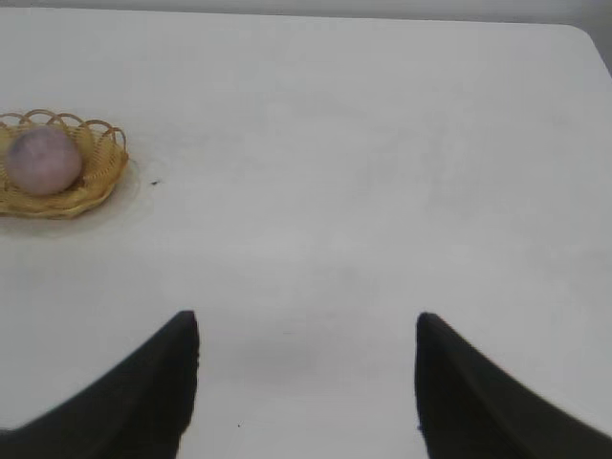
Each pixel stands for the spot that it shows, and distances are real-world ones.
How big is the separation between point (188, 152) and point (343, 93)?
176 mm

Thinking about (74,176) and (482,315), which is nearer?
(482,315)

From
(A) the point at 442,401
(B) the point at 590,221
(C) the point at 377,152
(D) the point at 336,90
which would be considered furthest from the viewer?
(D) the point at 336,90

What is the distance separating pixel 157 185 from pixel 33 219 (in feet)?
0.345

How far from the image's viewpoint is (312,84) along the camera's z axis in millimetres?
536

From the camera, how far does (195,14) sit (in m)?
0.640

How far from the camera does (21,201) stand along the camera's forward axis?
0.413 meters

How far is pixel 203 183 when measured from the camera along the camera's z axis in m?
0.447

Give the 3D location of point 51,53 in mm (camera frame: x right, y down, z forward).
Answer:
(-310, -200, 595)

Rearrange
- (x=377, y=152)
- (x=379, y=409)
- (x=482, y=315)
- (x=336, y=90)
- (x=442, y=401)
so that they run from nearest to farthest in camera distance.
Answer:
1. (x=442, y=401)
2. (x=379, y=409)
3. (x=482, y=315)
4. (x=377, y=152)
5. (x=336, y=90)

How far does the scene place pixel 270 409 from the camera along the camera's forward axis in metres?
0.316

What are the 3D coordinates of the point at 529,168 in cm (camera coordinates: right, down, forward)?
(19.7, -4.5, 44.2)

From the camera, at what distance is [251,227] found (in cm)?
41.2

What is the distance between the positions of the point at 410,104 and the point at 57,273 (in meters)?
0.362

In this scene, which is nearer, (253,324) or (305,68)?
(253,324)

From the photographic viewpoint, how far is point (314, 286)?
373 millimetres

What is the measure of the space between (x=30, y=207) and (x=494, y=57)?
19.41 inches

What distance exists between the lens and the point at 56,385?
0.332 m

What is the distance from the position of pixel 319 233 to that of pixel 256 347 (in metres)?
0.109

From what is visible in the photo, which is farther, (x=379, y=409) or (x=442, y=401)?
(x=379, y=409)

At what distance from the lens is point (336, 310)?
1.177 ft

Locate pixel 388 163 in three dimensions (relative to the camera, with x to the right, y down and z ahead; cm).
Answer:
(7.4, -5.2, 45.4)

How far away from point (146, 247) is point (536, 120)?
38.5 centimetres
